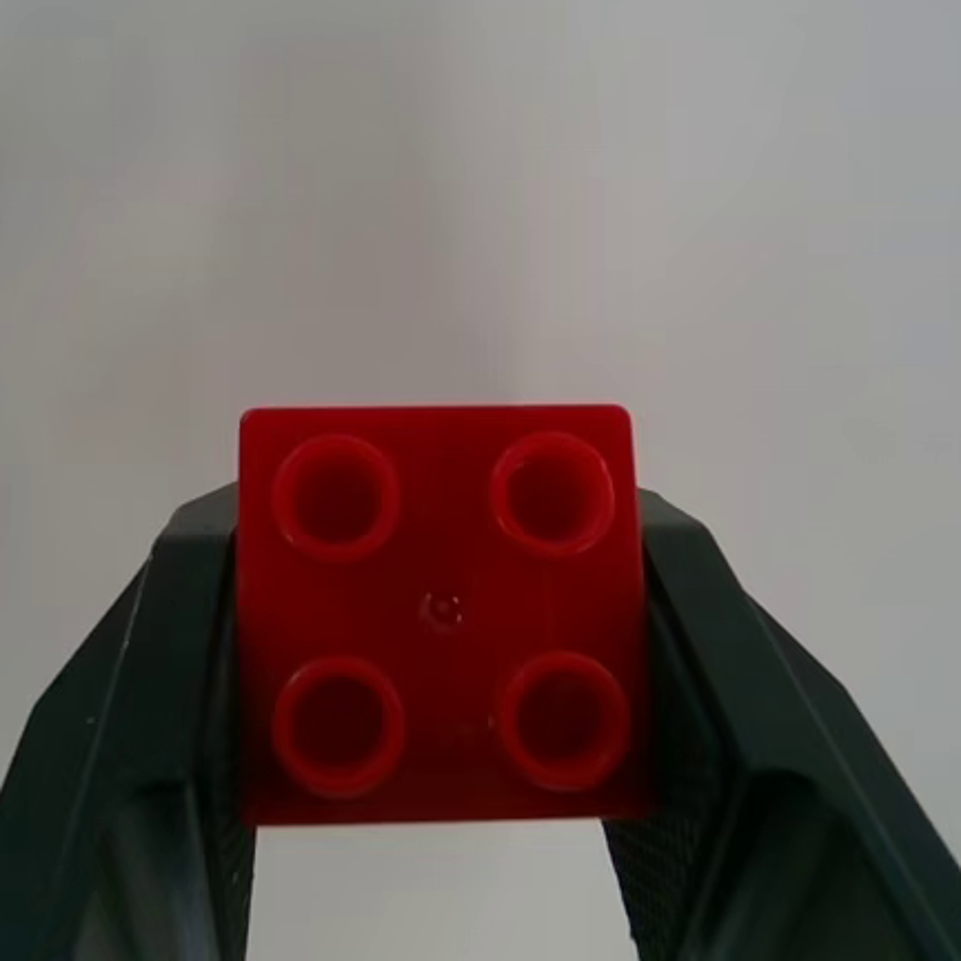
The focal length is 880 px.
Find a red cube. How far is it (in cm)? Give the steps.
Position in the image: (438, 582)
Endpoints: (438, 408), (446, 818)
Size in the image = √((446 - 438)² + (818 - 408)²) = 410 px
True size ≈ 3.2 cm
Distance = focal length × true size / size in the image = 880 × 3.2 / 410 = 6.9 cm
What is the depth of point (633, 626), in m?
0.069
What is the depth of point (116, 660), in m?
0.064
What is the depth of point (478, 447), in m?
0.071
